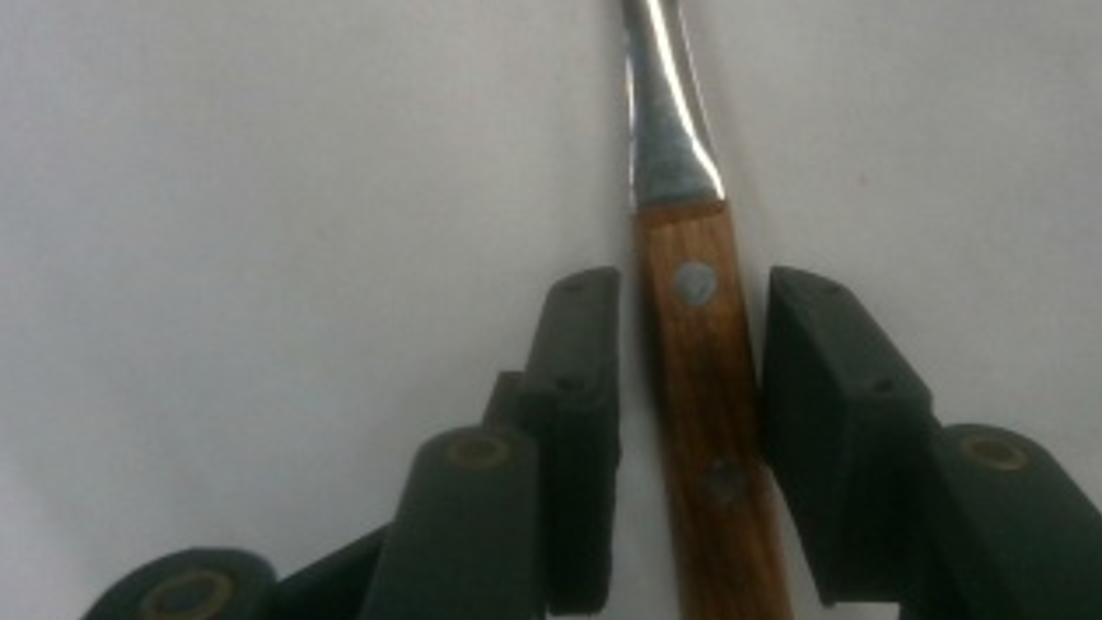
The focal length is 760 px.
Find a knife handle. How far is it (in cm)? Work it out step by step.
Location: (722, 502)
Opposite edges: (663, 460), (757, 446)
Size in the image = √((757 − 663)² + (460 − 446)²) = 95 px
True size ≈ 1.1 cm
Distance from the camera = focal length × true size / size in the image = 760 × 1.1 / 95 = 8.8 cm
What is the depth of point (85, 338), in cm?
11.4
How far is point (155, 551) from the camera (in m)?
0.115
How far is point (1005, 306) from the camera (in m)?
0.114
